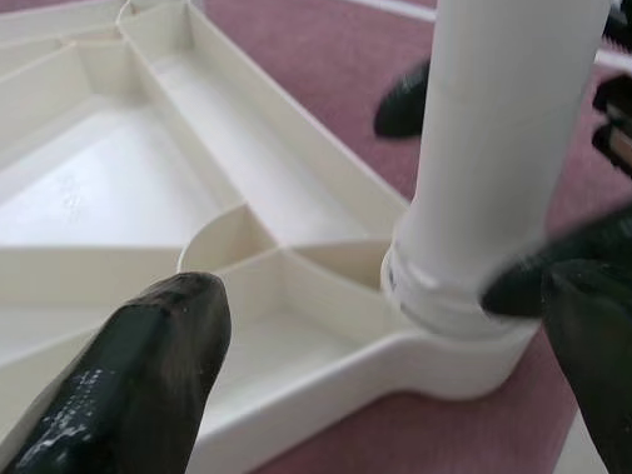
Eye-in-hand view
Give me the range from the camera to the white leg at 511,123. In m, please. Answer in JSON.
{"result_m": 0.121}
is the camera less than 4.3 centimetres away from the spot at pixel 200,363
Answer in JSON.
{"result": false}
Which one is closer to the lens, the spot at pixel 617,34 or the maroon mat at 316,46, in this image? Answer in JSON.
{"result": "spot at pixel 617,34"}
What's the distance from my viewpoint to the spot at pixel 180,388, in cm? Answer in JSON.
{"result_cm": 7.7}
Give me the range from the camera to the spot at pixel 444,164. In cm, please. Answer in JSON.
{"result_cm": 13.4}
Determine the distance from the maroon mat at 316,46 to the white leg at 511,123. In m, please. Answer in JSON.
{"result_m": 0.338}
